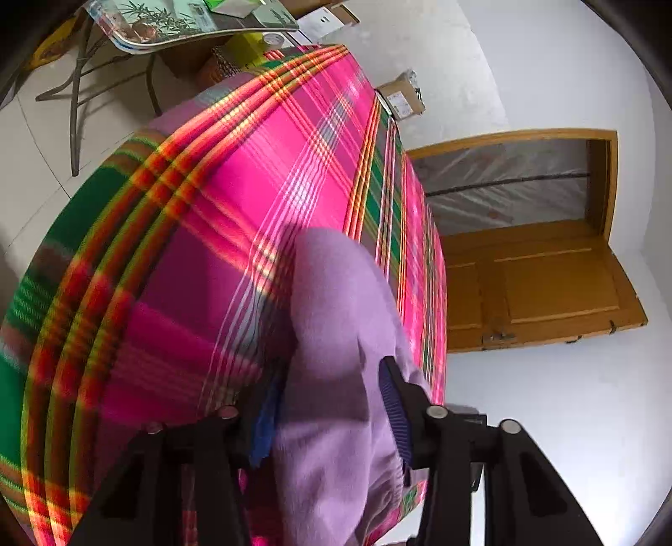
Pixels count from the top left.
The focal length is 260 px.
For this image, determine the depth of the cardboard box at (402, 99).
91.2 centimeters.
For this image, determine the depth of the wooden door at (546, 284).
113.5 centimeters.
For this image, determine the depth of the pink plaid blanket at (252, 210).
12.7 centimeters.
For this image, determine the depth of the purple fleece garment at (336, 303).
13.3 centimeters.
